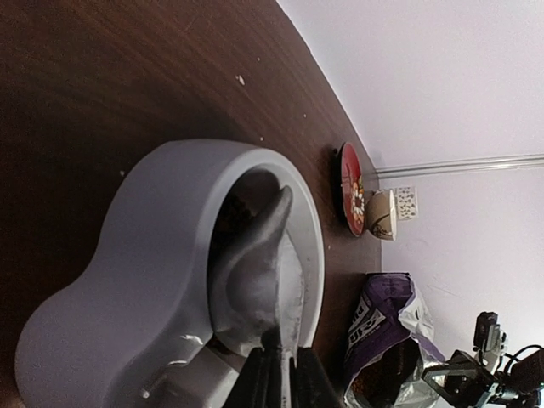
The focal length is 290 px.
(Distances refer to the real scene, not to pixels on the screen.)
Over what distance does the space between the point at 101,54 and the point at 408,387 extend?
1.605ft

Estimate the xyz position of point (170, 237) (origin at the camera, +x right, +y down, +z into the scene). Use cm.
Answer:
(-3.8, 0.9, 9.5)

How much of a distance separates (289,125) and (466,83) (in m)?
0.450

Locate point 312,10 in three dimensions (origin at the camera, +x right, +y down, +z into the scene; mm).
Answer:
(48, -298, 349)

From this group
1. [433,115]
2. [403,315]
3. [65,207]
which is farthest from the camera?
[433,115]

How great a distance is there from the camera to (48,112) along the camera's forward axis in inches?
3.51

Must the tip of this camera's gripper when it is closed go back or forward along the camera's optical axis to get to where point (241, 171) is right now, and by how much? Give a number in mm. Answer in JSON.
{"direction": "forward", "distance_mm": 21}

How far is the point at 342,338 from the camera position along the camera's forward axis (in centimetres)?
42.6

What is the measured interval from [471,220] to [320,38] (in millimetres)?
738

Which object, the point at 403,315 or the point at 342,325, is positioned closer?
the point at 403,315

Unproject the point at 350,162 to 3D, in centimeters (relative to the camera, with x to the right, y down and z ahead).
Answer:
(12.7, -8.9, 49.7)

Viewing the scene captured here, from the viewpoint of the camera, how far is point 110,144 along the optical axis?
0.119m

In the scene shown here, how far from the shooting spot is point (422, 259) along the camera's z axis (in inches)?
32.83

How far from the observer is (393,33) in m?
0.379

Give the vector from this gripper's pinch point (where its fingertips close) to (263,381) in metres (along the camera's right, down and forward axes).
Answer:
(-0.006, -0.005, -0.021)

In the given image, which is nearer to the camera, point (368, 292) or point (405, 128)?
point (368, 292)

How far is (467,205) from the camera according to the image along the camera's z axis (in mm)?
800

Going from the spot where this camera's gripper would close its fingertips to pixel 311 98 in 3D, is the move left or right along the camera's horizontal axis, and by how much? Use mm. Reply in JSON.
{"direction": "right", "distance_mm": 43}

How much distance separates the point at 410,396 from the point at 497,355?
0.139 meters

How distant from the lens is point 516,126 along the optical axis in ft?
1.910

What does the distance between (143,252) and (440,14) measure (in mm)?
494

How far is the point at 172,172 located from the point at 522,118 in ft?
2.781

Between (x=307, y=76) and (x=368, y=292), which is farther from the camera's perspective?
(x=368, y=292)

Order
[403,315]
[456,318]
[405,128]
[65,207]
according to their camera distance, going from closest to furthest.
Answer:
[65,207] < [403,315] < [405,128] < [456,318]

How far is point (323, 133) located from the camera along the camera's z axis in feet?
1.344

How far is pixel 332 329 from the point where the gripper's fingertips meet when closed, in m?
0.324

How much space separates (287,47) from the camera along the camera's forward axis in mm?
320
